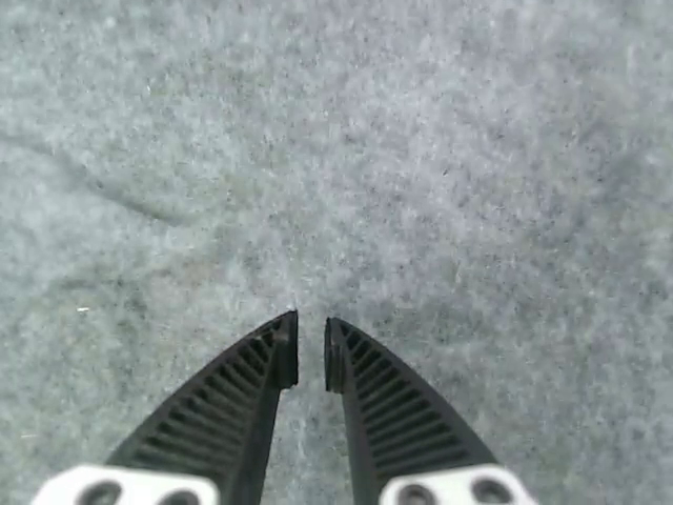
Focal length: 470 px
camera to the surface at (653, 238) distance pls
17 centimetres.

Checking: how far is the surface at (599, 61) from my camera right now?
18 centimetres.

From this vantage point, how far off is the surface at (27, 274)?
14 centimetres.

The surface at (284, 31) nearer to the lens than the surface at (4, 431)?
No.

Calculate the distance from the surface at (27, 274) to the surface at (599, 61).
21 centimetres.

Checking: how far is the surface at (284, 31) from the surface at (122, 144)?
7 centimetres.

